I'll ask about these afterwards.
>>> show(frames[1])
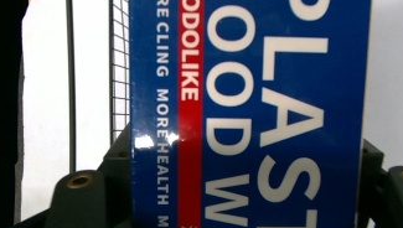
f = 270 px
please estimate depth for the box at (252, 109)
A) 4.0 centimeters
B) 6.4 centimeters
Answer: B)
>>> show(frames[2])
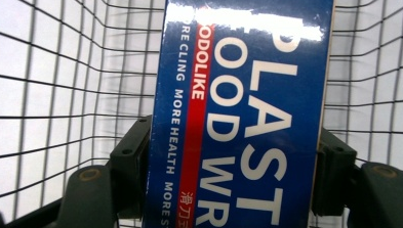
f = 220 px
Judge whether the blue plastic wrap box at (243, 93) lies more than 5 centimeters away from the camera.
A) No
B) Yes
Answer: B)
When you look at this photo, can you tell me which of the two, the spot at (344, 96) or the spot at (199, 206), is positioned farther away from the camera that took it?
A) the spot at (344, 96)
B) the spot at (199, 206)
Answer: A)
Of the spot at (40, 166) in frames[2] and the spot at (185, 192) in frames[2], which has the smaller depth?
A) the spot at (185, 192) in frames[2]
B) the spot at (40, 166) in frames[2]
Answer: A)
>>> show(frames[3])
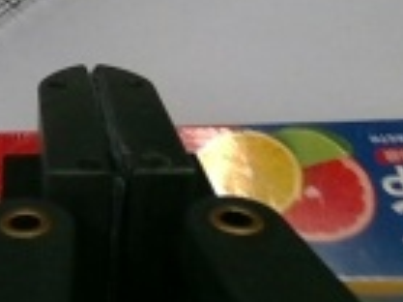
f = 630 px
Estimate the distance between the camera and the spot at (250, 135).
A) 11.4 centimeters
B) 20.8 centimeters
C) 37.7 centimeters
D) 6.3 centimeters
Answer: B)
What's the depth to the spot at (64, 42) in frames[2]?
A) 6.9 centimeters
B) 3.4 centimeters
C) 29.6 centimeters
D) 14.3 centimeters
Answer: D)
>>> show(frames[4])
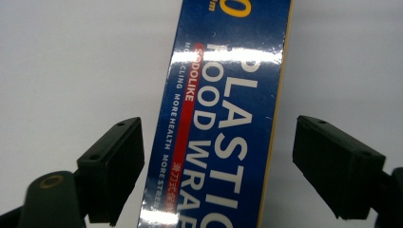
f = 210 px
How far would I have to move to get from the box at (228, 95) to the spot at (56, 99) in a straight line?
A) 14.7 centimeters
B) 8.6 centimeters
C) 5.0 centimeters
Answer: A)
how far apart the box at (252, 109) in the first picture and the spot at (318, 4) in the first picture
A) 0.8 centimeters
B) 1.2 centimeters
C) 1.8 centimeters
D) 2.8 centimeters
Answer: D)
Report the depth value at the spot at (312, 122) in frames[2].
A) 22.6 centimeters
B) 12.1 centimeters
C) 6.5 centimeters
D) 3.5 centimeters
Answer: C)
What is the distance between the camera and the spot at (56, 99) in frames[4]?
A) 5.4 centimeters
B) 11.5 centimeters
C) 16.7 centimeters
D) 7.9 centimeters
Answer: C)
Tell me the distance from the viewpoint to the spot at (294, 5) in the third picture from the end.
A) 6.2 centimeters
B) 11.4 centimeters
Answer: A)
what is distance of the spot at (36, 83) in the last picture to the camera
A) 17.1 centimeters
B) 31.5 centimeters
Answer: A)
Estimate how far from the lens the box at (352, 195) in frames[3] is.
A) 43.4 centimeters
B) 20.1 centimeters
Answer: B)
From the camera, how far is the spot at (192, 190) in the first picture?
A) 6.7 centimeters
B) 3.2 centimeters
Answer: A)
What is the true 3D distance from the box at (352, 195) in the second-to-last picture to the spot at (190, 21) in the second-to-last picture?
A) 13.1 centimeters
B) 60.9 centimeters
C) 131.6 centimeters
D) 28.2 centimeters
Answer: A)
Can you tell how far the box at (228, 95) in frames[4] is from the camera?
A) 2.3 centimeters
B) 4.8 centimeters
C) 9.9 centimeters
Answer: C)
